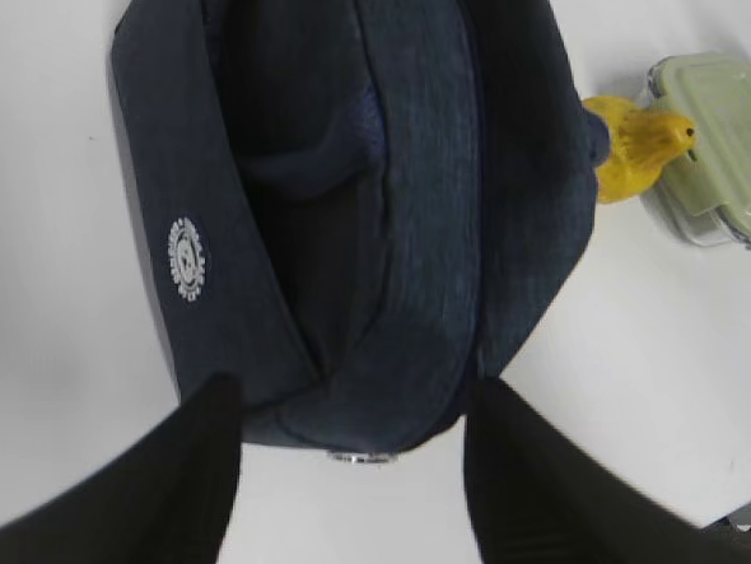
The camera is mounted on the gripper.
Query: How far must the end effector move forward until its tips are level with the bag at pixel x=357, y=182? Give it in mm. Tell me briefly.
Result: Roughly 79 mm.
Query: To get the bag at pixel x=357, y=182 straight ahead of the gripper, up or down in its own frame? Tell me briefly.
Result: Move the gripper up.
